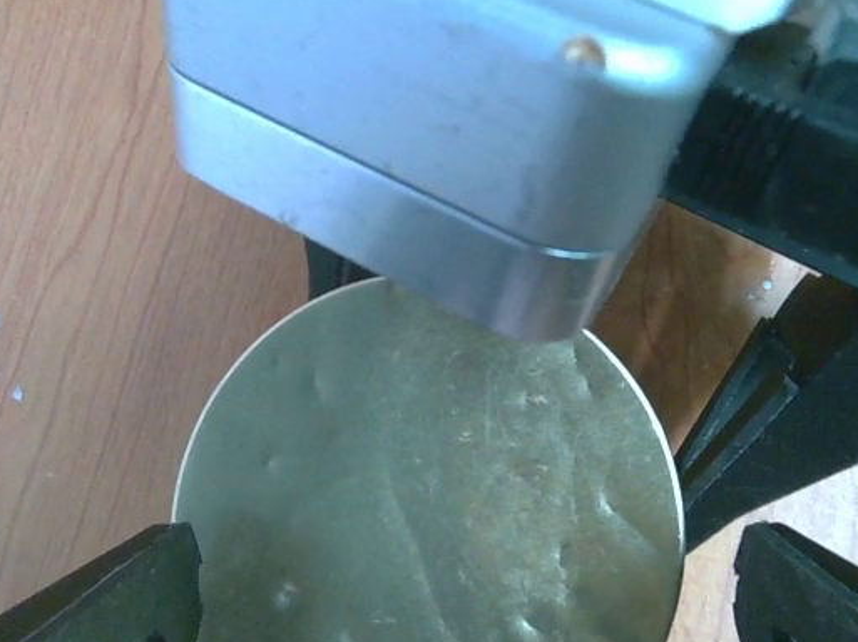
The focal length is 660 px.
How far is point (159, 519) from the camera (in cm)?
17.8
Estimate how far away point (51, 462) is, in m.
0.184
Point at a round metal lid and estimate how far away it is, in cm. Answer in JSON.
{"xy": [430, 504], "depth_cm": 10.4}
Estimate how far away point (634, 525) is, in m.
0.102
